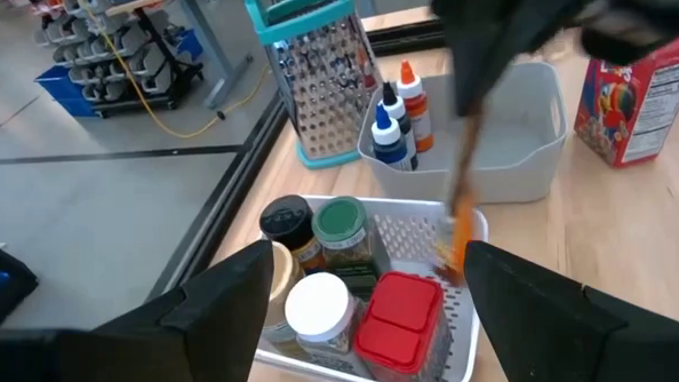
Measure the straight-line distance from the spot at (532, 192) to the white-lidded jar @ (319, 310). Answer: Roughly 24.9 centimetres.
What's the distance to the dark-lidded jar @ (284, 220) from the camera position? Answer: Roughly 30.6 centimetres.
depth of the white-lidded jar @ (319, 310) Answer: Roughly 24.0 centimetres.
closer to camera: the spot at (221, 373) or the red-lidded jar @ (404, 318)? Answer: The spot at (221, 373).
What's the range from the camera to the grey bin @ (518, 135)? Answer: Roughly 44.2 centimetres.
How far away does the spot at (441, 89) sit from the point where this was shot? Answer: Roughly 44.7 centimetres.
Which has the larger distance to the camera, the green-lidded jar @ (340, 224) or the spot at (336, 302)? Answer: The green-lidded jar @ (340, 224).
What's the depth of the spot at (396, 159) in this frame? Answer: Roughly 38.7 centimetres.
